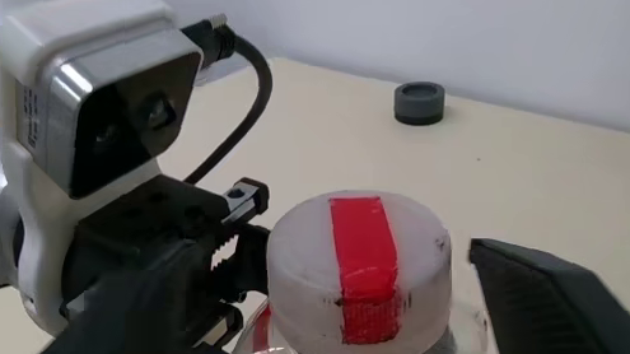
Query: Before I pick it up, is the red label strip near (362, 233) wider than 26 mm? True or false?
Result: False
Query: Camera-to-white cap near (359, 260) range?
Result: 103 mm
